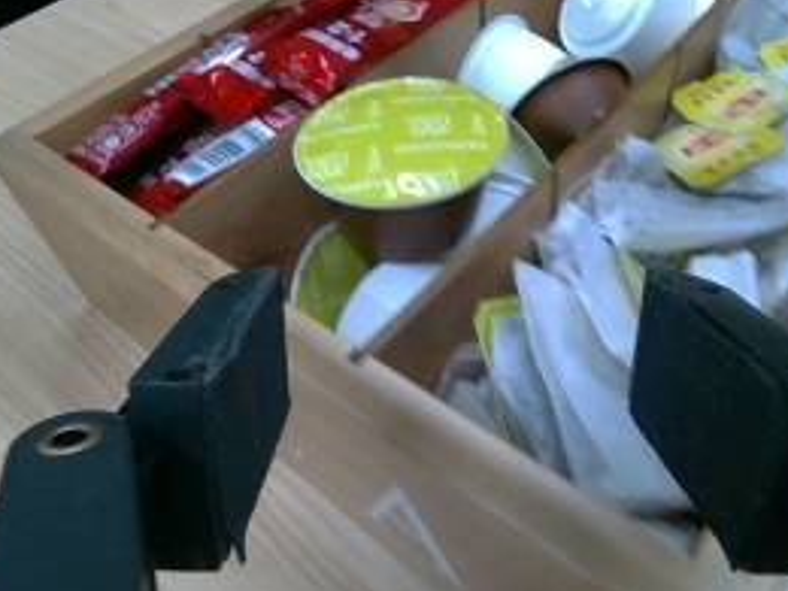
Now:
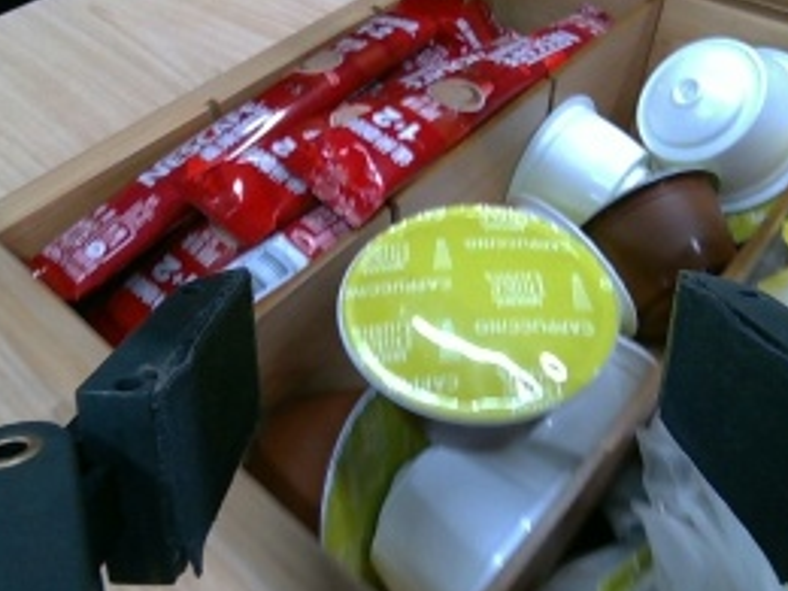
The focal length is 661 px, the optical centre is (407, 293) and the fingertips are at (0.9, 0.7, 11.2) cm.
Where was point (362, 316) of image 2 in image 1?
[311, 151]
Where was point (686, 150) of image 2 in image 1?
[596, 46]
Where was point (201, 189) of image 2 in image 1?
[193, 92]
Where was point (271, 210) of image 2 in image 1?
[247, 101]
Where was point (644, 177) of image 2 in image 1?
[559, 69]
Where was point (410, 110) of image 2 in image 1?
[357, 22]
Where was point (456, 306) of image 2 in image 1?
[382, 138]
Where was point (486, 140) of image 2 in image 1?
[424, 44]
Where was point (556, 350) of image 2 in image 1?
[456, 159]
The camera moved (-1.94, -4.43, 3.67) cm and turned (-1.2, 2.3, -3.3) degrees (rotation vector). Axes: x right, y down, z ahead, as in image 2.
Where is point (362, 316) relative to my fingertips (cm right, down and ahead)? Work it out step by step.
Match in image 1: (311, 151)
Lens distortion: small
Without the rotation = (311, 151) rotated by (1.2, -2.3, 3.3) degrees = (292, 129)
Parallax in y = 129 - 316 = -187 px
Pixels from centre = 129 - 293 = -164 px
Depth = (focal length * move down - pixels from centre * move ahead) / parallax = (661 * (-4.43) - (-164) * 3.67) / (-187) = (-2928.23 - (-601.88)) / (-187) = -2326.35 / (-187) = 12.4 cm
Right of the camera = (x - centre x) * depth / focal length = (362 - 407) * 12.4 / 661 = -0.8 cm
Down from the camera = (y - centre y) * depth / focal length = (316 - 293) * 12.4 / 661 = 0.4 cm
Offset = (right, down, depth) - fingertips = (-0.8, 0.4, 12.4) - (0.9, 0.7, 11.2) = (-1.7, -0.3, 1.2) cm
Between the fingers? maybe
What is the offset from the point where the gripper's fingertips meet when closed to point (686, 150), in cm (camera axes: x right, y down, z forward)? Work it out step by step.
Match in image 1: (596, 46)
Lens distortion: small
Without the rotation = (596, 46) rotated by (1.2, -2.3, 3.3) degrees = (583, 43)
Parallax in y = 43 - 150 = -107 px
Pixels from centre = 43 - 293 = -250 px
Depth = (focal length * move down - pixels from centre * move ahead) / parallax = (661 * (-4.43) - (-250) * 3.67) / (-107) = (-2928.23 - (-917.5)) / (-107) = -2010.73 / (-107) = 18.8 cm
Right of the camera = (x - centre x) * depth / focal length = (686 - 407) * 18.8 / 661 = 7.9 cm
Down from the camera = (y - centre y) * depth / focal length = (150 - 293) * 18.8 / 661 = -4.1 cm
Offset = (right, down, depth) - fingertips = (7.9, -4.1, 18.8) - (0.9, 0.7, 11.2) = (7.0, -4.8, 7.6) cm
Between the fingers? no
